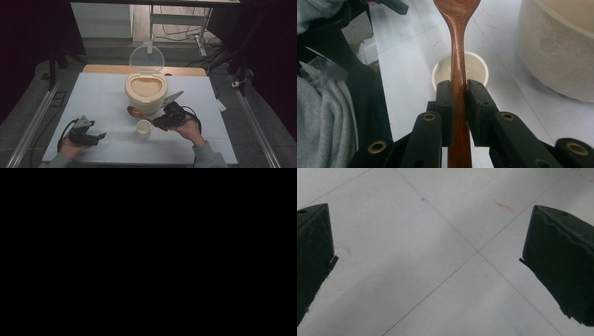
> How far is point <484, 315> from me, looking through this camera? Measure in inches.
5.4in
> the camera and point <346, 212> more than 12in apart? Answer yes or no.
no
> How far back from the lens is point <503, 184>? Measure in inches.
7.1in
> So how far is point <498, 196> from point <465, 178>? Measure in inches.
1.1in
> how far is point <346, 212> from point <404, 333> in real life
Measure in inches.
3.2in
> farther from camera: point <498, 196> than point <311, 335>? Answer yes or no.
yes
